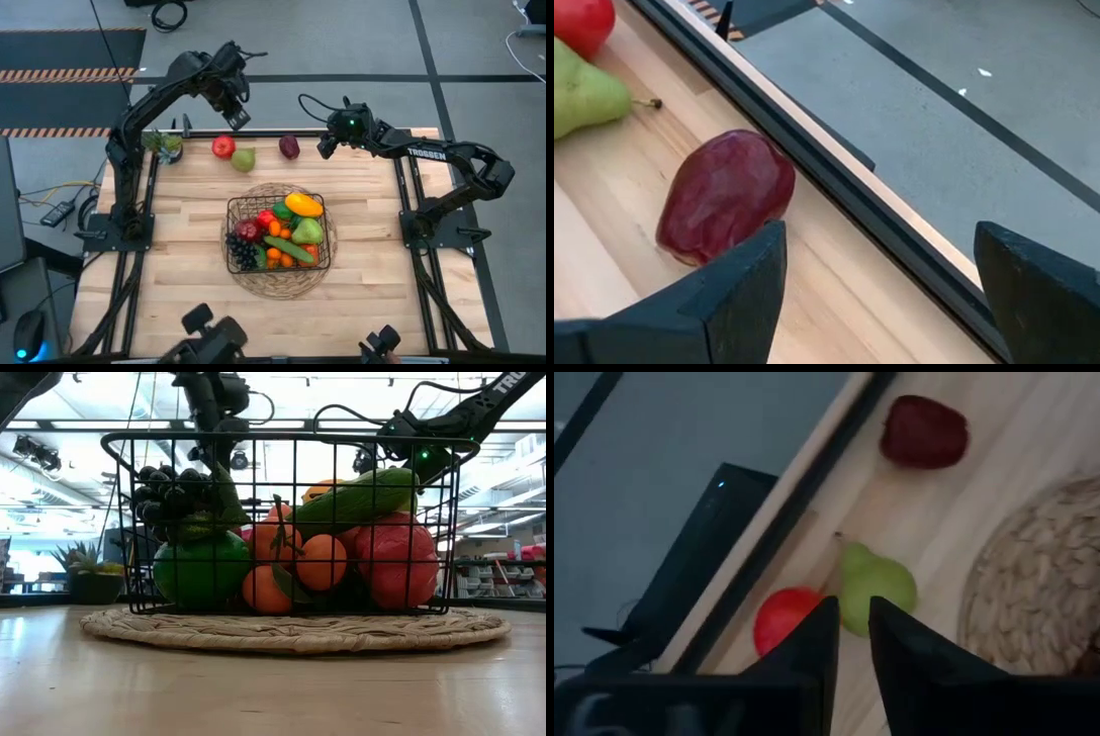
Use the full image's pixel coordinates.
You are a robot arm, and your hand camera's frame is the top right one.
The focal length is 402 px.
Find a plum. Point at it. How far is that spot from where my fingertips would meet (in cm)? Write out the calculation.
Where the fingertips would meet: pixel (888, 234), depth ≈ 10.9 cm
Plum: pixel (725, 195), depth ≈ 21.5 cm
Forward = object depth − fingertip depth = 21.5 − 10.9 = 10.6 cm
Right of the fingertips ≈ -7.8 cm
Down from the fingertips ≈ -0.3 cm
Straight-line distance = √(forward² + right² + down²) = √(10.6² + (-7.8)² + (-0.3)²) = 13.2 cm
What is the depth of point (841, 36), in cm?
168.8
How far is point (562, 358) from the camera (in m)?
0.036
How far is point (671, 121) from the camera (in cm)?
31.1
